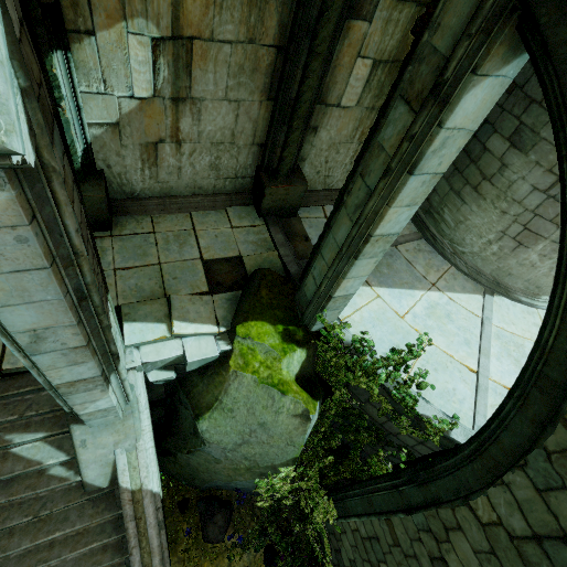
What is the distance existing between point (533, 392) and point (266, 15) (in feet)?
19.5

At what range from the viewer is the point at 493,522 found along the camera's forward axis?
11.2 feet

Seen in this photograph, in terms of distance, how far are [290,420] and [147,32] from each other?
6582 millimetres

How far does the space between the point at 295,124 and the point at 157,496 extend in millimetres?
7018

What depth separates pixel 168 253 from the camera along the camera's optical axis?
22.8 feet

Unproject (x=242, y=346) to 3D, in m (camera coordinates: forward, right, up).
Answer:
(6.28, -0.74, -1.11)

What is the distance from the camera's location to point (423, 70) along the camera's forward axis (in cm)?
323

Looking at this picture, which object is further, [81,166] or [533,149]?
[533,149]

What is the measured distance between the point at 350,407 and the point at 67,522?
5.21 meters

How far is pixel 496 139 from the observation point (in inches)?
286

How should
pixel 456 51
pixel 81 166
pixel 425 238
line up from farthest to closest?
pixel 425 238 → pixel 81 166 → pixel 456 51

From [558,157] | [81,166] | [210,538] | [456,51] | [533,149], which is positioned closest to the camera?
[558,157]

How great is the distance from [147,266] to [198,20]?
163 inches

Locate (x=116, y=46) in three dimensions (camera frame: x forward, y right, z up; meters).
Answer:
(4.94, -2.42, 3.43)

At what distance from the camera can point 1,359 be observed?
206 inches

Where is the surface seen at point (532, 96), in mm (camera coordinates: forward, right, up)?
(6525, 4649, 3510)

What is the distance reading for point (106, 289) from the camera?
423 centimetres

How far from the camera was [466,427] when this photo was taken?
21.1ft

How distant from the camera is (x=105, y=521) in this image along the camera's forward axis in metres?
6.00

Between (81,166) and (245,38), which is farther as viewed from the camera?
(81,166)

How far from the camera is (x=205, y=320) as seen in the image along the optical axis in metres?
6.32

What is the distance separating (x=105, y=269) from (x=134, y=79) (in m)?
3.27
